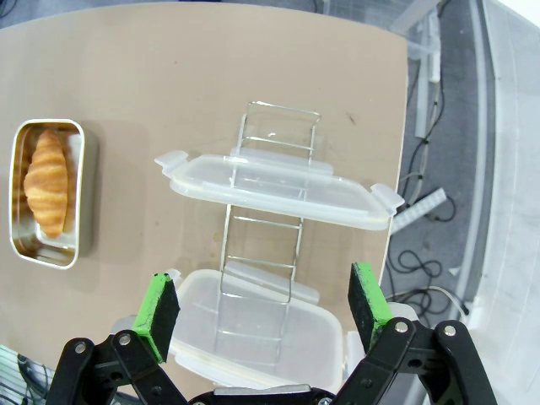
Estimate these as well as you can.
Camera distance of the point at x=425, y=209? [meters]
Maybe 1.29 metres.
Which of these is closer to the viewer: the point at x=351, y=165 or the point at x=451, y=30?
The point at x=351, y=165 sits closer.
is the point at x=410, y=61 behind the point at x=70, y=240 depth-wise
Yes
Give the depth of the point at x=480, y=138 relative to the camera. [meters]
Approximately 1.28 metres.
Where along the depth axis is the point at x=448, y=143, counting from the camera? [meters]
The depth is 1.28 metres.
